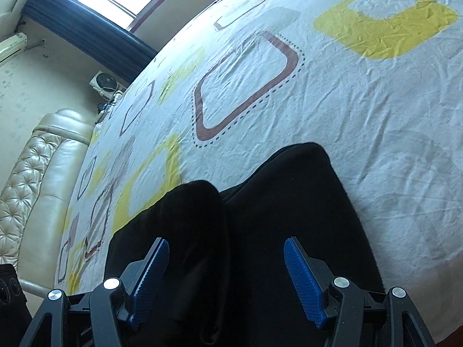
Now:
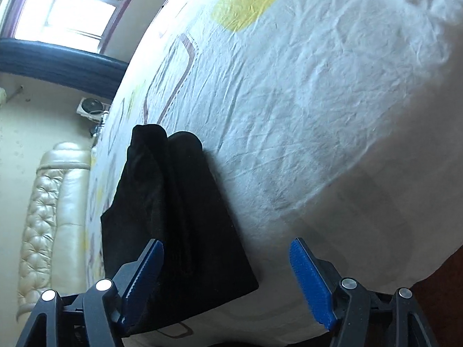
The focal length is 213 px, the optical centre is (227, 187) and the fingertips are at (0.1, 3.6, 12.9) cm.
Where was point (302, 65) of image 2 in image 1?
[455, 130]
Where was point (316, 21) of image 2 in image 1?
[460, 94]
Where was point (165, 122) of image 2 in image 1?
[247, 119]
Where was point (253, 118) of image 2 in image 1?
[412, 161]
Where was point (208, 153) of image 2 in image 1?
[343, 178]
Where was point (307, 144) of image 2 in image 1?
out of view
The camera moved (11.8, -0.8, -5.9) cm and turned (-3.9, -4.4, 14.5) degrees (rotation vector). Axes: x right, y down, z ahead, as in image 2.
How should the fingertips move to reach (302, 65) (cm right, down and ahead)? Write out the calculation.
Match in image 1: (455, 130)
Lens distortion: too large to triangulate
Depth: about 13.1 cm
Right of the camera: about 5.4 cm
Down from the camera: about -8.9 cm
From the fingertips = (right, down, depth) - fingertips = (5.4, -8.9, 13.1) - (0.1, 3.6, 12.9) = (5.3, -12.5, 0.2) cm
Is that point where the fingertips would close? no
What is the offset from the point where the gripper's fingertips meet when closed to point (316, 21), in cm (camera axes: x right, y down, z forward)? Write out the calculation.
Match in image 1: (460, 94)
Lens distortion: too large to triangulate
Depth: about 12.4 cm
Right of the camera: about 7.3 cm
Down from the camera: about -13.6 cm
From the fingertips = (right, down, depth) - fingertips = (7.3, -13.6, 12.4) - (0.1, 3.6, 12.9) = (7.2, -17.2, -0.5) cm
Is that point where the fingertips would close? no
